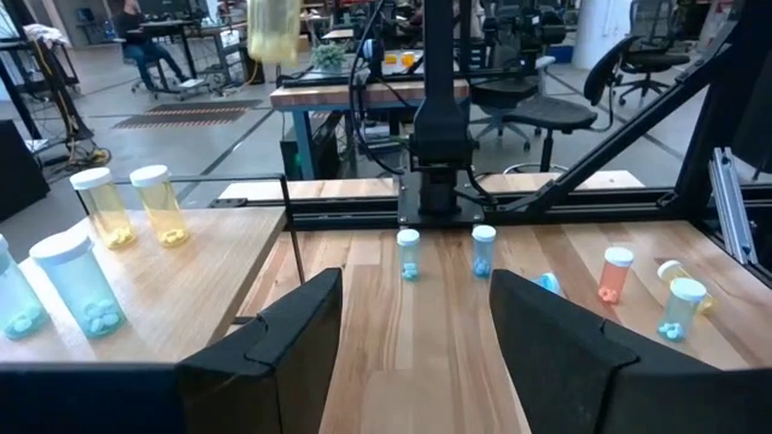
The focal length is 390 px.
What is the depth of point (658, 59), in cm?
294.5
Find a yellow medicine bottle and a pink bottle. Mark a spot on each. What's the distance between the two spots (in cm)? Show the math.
Yellow medicine bottle: at (151, 182), depth ≈ 29.1 cm
Pink bottle: at (620, 257), depth ≈ 40.5 cm
Gap in the image plane ≈ 42.5 cm
Depth gap = 40.5 - 29.1 = 11.4 cm
Total distance = sqrt(gap in the image plane^2 + depth gap^2) = sqrt(42.5^2 + 11.4^2) = 44.0 cm
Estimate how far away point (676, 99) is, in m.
0.48
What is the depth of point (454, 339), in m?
0.40
